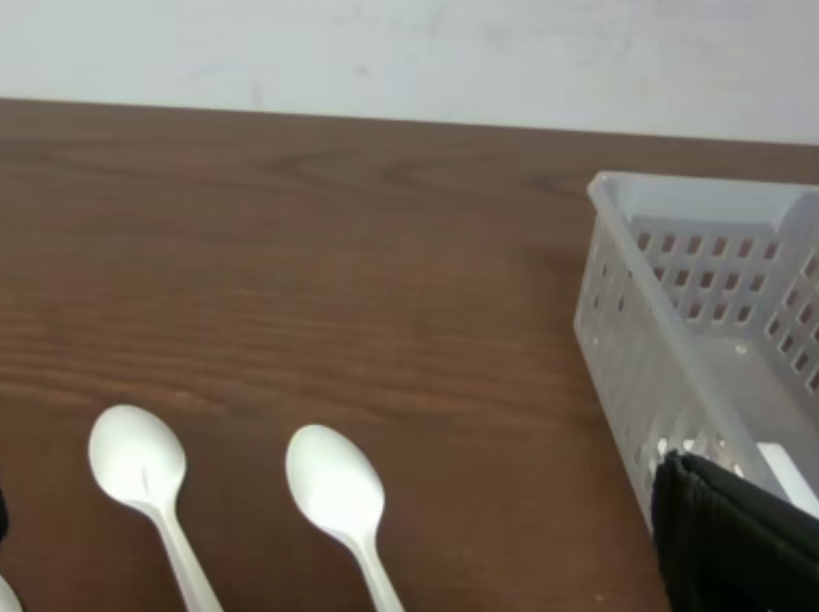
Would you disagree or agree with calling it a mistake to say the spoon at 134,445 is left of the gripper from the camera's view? disagree
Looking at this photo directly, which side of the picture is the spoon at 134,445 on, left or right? left
